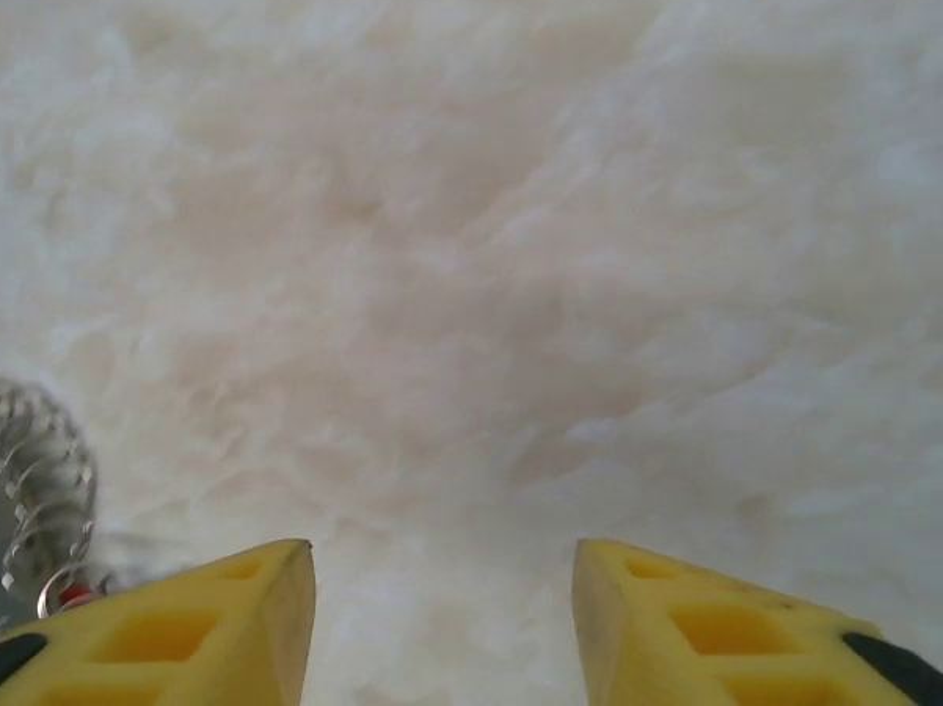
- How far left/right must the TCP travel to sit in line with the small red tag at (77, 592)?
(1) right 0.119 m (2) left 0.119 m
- 2
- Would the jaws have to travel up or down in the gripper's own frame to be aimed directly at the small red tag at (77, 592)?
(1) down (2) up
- 1
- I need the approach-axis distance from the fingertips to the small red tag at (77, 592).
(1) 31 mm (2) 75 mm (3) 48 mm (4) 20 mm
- 2
